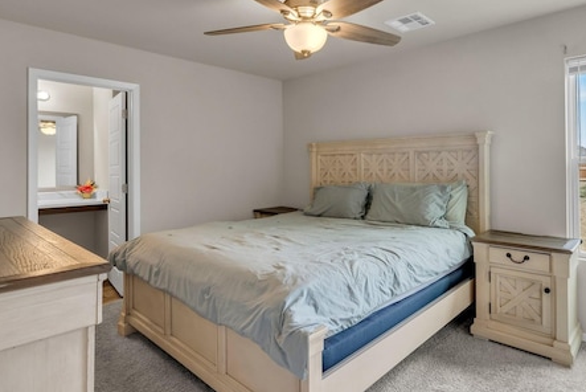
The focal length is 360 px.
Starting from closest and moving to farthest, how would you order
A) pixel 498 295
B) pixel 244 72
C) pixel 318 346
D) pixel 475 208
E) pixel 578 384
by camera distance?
pixel 318 346 → pixel 578 384 → pixel 498 295 → pixel 475 208 → pixel 244 72

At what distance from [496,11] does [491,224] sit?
1.78m

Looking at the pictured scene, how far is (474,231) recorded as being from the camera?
3.12 meters

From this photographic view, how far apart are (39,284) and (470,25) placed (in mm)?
3318

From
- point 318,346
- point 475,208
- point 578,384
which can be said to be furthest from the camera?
point 475,208

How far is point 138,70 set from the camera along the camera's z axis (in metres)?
3.79

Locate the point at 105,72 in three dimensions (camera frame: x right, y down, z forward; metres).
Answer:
(-1.76, -1.19, 3.59)

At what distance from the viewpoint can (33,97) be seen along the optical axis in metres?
3.25

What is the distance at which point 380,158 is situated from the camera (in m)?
3.86

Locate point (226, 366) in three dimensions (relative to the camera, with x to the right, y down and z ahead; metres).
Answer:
(-0.34, 0.90, 2.03)

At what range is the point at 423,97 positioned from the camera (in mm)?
3489

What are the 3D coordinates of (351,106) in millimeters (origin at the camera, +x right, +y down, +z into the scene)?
(711, -1069, 4180)

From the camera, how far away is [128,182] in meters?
3.87

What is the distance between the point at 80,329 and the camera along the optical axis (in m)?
1.05

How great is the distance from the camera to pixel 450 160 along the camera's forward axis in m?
3.29

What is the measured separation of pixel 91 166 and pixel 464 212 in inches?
193

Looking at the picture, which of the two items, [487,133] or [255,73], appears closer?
[487,133]

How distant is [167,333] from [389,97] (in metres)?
3.00

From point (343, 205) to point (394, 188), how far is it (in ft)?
1.85

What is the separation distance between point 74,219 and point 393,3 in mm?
4652

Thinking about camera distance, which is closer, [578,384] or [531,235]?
[578,384]

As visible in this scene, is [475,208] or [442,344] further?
[475,208]

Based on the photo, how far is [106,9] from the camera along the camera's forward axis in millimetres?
2825
